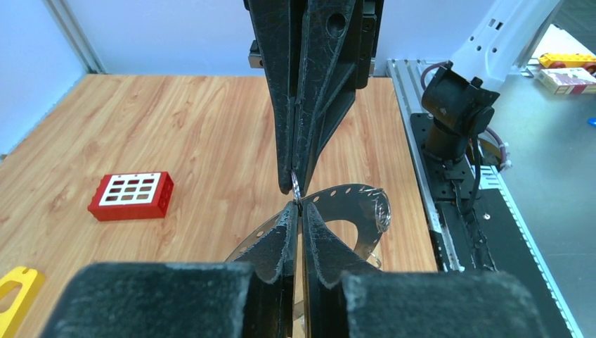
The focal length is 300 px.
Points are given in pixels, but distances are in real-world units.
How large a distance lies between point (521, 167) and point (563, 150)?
0.099 metres

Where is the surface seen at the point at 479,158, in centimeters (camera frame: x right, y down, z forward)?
(27.3, -2.1, 46.9)

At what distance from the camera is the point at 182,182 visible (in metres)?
0.485

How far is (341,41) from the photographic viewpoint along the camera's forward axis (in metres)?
0.131

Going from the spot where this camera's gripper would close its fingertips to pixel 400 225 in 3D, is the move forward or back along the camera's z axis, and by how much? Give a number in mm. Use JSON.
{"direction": "forward", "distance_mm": 276}

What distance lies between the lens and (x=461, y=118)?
409 millimetres

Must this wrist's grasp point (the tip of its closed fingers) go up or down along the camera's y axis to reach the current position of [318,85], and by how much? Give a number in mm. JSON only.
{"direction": "up", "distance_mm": 56}

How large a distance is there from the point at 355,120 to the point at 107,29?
60.7 cm

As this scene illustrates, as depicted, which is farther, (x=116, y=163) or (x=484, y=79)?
(x=116, y=163)

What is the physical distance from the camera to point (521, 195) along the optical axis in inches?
17.94

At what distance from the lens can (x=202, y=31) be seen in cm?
69.1

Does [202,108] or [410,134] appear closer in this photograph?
[410,134]

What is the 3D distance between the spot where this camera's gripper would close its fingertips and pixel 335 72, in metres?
0.073

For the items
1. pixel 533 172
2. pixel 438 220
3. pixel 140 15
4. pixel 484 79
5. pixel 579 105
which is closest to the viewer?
pixel 484 79

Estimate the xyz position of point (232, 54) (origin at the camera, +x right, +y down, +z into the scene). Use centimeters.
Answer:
(-17.1, -28.2, 72.9)

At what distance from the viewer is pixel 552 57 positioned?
68.4 centimetres

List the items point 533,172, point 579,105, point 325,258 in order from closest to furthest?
point 325,258 < point 533,172 < point 579,105

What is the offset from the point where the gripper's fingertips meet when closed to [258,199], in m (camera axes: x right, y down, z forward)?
(-0.066, 0.024, 0.310)

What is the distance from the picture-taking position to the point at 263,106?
24.11 inches

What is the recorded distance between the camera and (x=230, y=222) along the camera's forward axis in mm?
433

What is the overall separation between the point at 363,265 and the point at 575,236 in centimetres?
48.9

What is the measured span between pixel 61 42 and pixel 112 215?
50.3 cm

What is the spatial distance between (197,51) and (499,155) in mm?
677

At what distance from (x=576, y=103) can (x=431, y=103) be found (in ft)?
1.334

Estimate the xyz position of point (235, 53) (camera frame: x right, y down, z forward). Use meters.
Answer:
(-0.162, -0.284, 0.727)

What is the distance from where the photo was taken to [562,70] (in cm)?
65.1

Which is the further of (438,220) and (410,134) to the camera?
(410,134)
